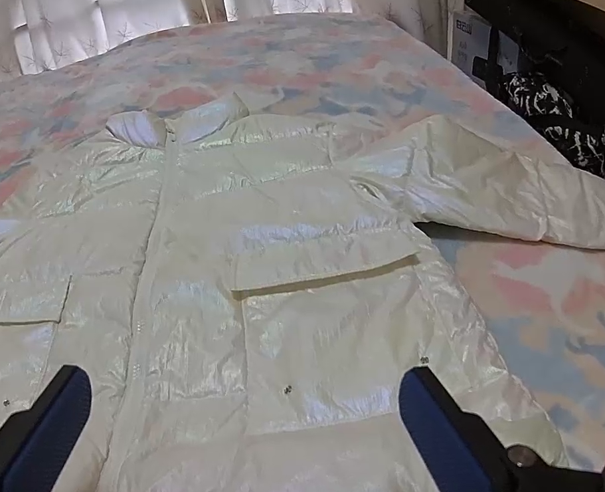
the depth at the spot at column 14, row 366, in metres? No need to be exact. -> Its depth is about 0.31 metres.
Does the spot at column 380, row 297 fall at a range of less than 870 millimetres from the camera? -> yes
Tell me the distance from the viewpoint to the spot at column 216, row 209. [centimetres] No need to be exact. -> Approximately 47 centimetres.
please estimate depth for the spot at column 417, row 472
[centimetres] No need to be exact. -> Looks like 21 centimetres.
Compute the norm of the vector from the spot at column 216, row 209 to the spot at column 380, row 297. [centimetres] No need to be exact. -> About 23 centimetres, straight-line.
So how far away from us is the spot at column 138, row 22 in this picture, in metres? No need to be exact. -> 1.26 metres, roughly.
